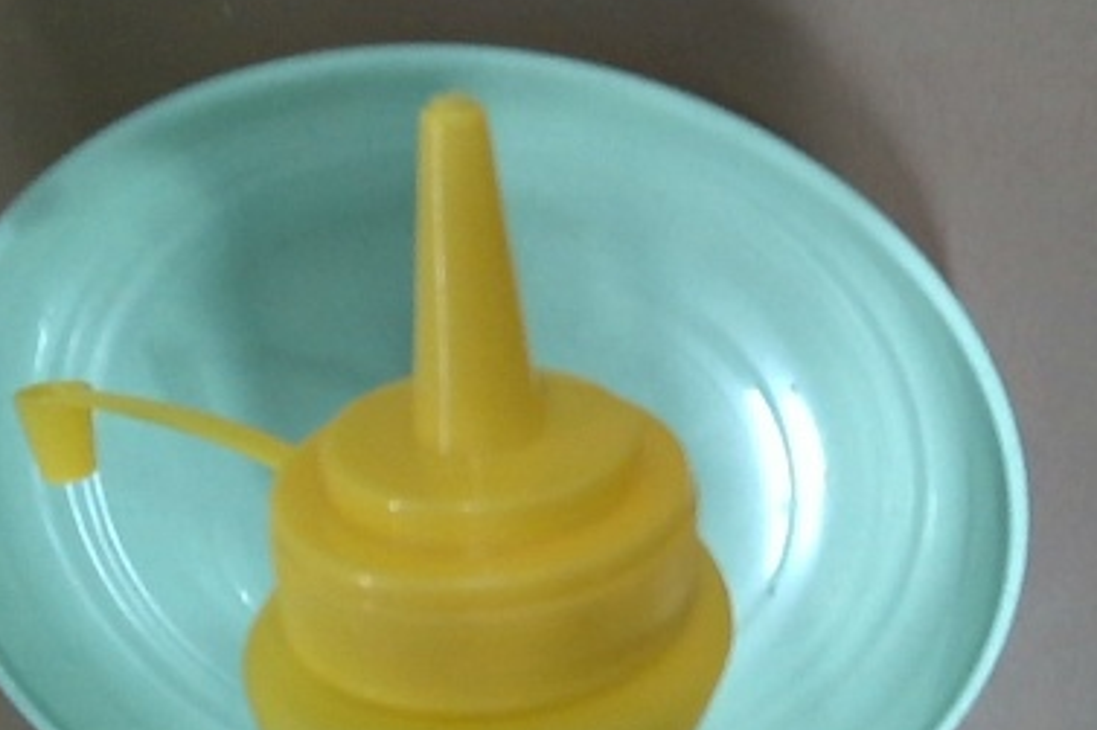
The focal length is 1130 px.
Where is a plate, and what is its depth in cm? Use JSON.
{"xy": [208, 257], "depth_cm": 19.5}
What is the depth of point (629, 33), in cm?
18.2
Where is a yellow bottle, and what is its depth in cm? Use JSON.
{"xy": [487, 652], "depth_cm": 9.6}
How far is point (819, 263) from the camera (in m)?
0.188
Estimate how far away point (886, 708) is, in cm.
23.7
